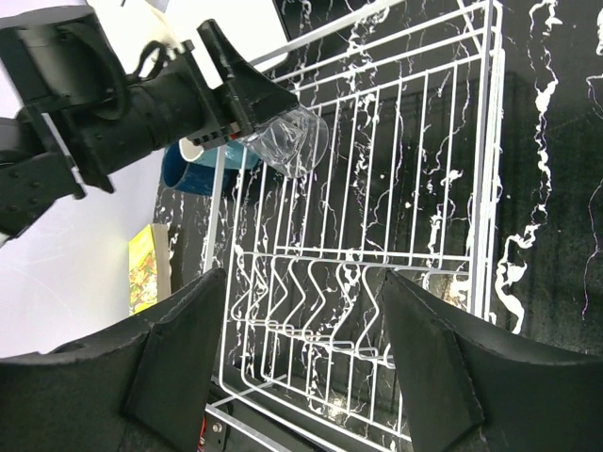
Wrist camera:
Prompt: Point to a blue mug, then give the depth in mm. It may not be in the frame, in which case answer 'null'.
Response: (194,169), 568 millimetres

Prompt: how far away is the point at (305,66) from the camera in this shot
(Unit: mm)
Response: 536

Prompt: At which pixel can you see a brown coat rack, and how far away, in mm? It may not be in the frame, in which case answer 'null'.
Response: null

Prompt: How far into the scene is the rack near (415,188), counting from the camera in mm? It may not be in the frame, in which case answer 'null'.
Response: 394

